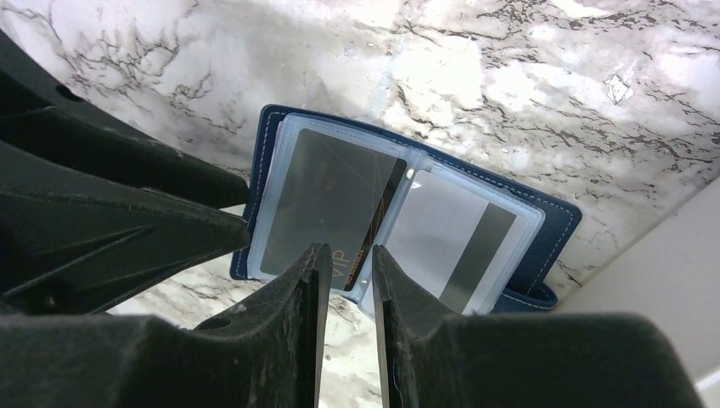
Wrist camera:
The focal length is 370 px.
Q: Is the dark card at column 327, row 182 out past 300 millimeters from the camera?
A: No
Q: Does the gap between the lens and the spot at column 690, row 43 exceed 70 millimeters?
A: Yes
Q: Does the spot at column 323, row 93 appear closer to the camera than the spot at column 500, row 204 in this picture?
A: No
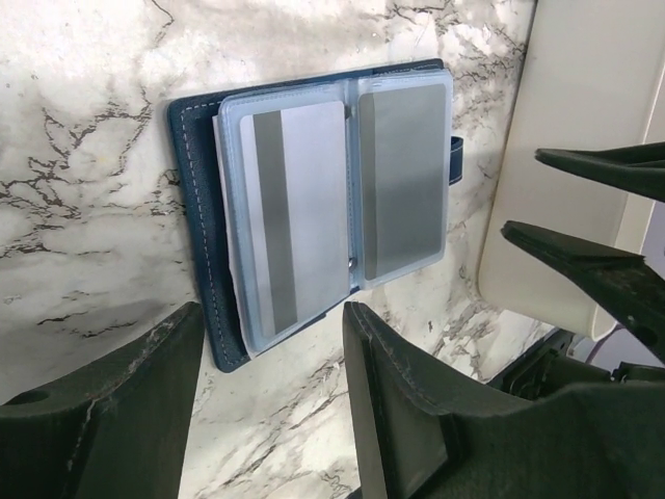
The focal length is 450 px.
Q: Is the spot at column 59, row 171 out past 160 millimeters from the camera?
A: No
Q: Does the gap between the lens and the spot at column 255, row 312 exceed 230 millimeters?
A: No
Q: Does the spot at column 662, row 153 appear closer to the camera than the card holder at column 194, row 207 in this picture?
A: No
